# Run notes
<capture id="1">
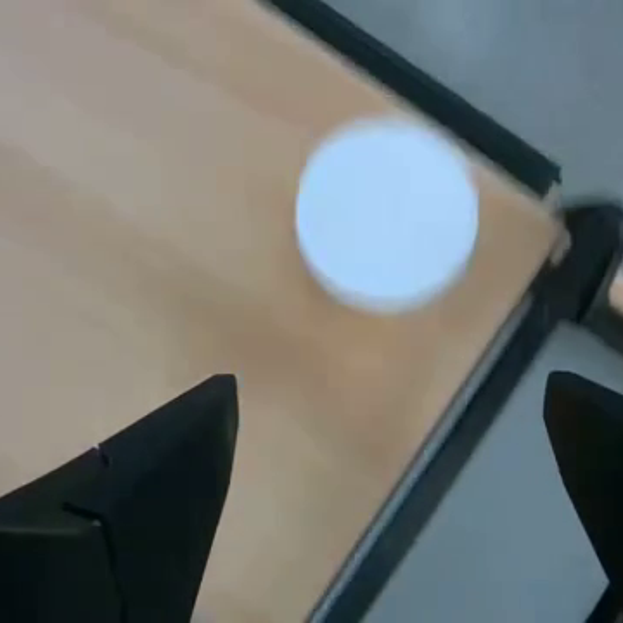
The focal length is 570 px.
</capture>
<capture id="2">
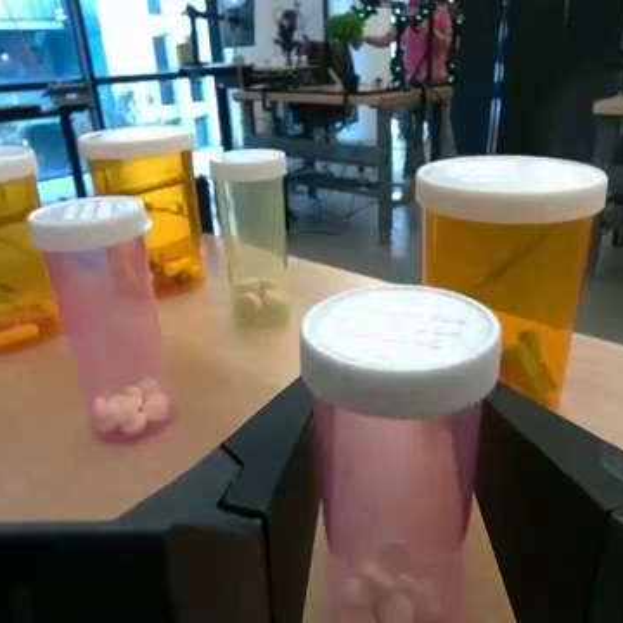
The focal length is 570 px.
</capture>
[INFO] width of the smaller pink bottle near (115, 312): 23mm.
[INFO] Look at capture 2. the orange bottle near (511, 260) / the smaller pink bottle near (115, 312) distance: 96mm.
